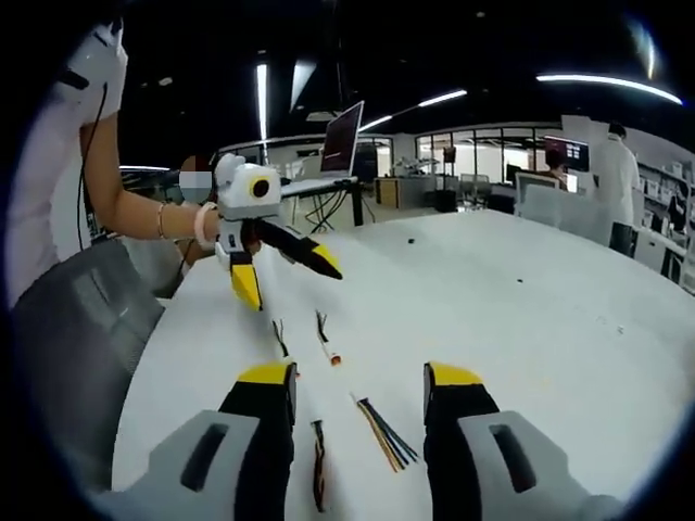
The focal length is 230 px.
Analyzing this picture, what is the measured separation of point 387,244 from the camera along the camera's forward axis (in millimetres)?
532

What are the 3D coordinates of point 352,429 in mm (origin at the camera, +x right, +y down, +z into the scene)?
(-1, 124, 140)

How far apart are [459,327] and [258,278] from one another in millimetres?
350

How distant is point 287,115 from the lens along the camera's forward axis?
4307 millimetres

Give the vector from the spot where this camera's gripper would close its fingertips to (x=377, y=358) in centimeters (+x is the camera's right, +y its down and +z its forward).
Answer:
(1.1, 3.7, 8.4)

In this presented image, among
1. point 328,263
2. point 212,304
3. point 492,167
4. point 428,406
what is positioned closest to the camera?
point 428,406

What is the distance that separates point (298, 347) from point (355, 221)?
0.696 metres

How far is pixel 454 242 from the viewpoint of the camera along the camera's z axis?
20.44 inches

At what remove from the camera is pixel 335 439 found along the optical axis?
0.133 meters

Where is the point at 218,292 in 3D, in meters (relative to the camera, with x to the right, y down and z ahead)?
(-0.245, 0.050, 0.362)

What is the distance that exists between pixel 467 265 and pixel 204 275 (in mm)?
554

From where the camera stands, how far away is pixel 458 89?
3.023 meters

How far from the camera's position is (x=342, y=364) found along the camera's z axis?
20.8cm

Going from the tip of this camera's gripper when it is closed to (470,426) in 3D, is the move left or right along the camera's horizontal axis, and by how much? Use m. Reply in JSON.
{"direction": "right", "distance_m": 0.027}

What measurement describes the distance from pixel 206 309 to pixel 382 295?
27.7 cm

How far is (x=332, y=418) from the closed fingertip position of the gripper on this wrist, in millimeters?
75

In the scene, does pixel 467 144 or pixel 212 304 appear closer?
pixel 212 304

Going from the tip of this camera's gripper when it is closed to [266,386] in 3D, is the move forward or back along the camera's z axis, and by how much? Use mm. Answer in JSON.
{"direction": "back", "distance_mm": 48}

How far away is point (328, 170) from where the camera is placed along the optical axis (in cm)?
79.4

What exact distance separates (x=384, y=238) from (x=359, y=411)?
0.472 meters

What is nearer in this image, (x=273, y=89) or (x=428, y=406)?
(x=428, y=406)

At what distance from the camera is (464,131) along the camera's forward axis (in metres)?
4.719

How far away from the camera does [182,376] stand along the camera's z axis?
0.178 meters

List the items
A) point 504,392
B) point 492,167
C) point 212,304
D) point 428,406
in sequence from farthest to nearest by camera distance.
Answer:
point 492,167
point 212,304
point 504,392
point 428,406

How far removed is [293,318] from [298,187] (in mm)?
465

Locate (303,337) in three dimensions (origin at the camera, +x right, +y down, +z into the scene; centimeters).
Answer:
(-5.8, 8.3, 25.0)

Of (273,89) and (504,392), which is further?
(273,89)
